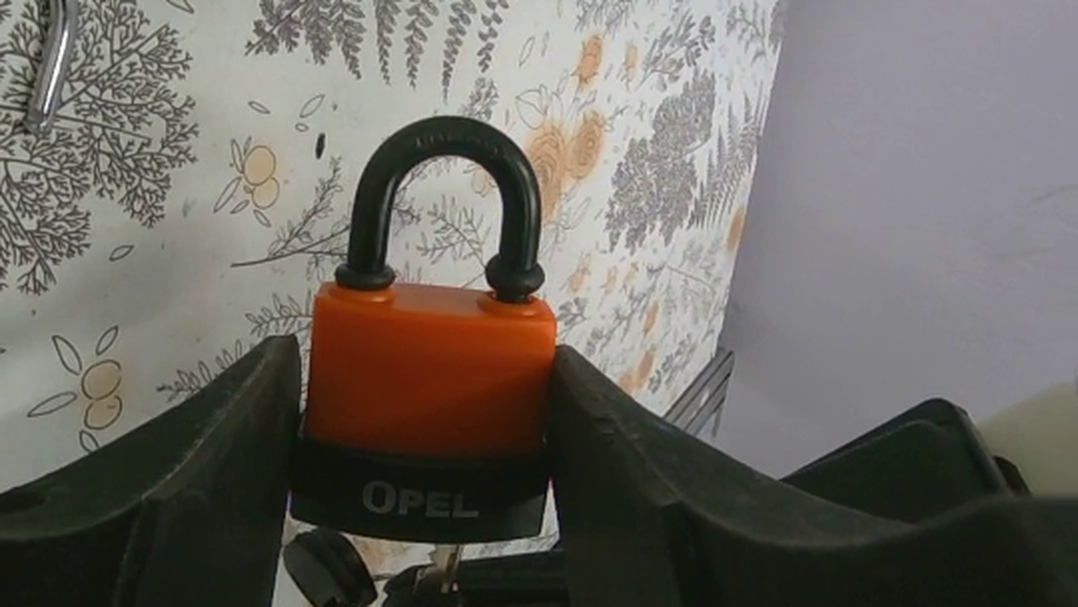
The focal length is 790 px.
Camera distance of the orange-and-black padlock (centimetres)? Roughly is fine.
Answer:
13 cm
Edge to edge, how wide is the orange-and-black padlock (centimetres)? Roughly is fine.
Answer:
4 cm
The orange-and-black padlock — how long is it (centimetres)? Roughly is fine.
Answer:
7 cm
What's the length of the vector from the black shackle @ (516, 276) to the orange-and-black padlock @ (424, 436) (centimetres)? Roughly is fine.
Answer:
3 cm
